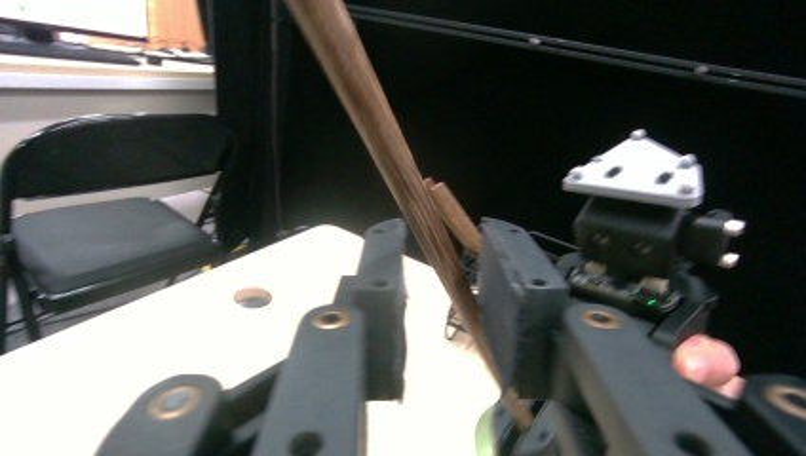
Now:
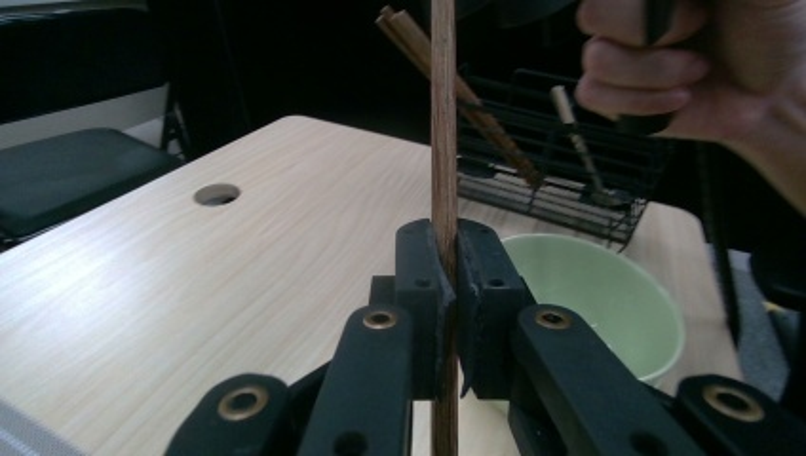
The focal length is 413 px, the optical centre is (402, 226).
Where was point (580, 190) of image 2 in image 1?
hidden
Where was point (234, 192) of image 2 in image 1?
[267, 297]
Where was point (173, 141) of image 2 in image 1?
[210, 220]
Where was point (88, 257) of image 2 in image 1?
[133, 344]
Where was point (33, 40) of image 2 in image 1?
[124, 133]
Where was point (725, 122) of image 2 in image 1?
hidden
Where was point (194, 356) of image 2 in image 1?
out of view
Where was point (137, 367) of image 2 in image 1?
out of view
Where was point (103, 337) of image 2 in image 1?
hidden
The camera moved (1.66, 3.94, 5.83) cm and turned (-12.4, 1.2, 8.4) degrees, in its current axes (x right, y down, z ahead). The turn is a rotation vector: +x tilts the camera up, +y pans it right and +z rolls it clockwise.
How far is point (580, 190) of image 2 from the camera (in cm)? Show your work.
Match in image 1: hidden, so can't triangulate
Estimated depth: about 47.5 cm
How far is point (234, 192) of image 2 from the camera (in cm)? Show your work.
Match in image 1: (267, 297)
Lens distortion: small
Corrected for the turn = (267, 297) rotated by (12.4, -1.2, -8.4) degrees = (265, 227)
Shift in y = 227 - 192 = 35 px
Pixels from centre = 227 - 226 = 1 px
Depth = (focal length * move down - pixels from centre * move ahead) / shift = (413 * 3.94 - 1 * 5.83) / 35 = (1627.22 - 5.83) / 35 = 1621.39 / 35 = 46.3 cm
